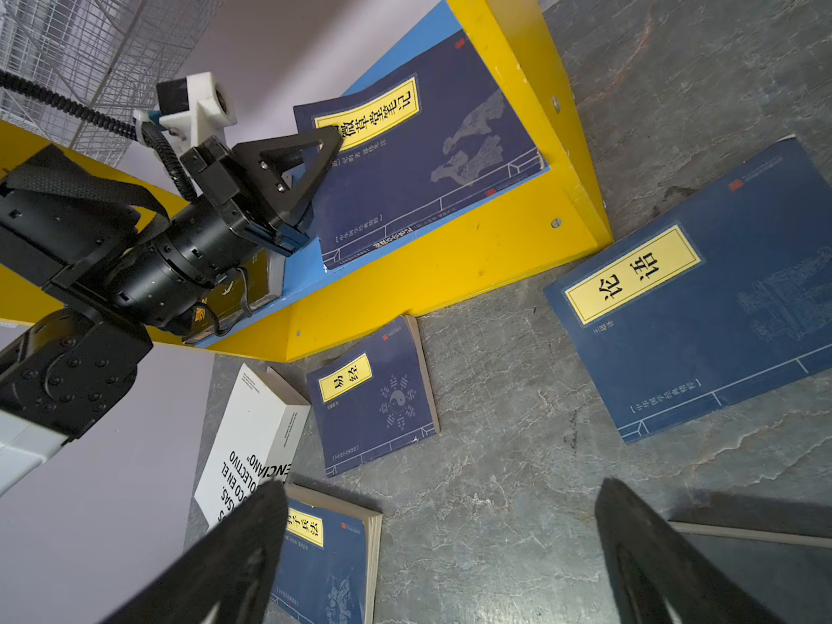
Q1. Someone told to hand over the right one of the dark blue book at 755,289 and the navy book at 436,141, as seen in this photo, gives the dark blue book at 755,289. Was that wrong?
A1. no

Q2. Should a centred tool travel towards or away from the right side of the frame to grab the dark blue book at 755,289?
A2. towards

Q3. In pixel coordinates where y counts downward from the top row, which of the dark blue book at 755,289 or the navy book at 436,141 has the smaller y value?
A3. the navy book

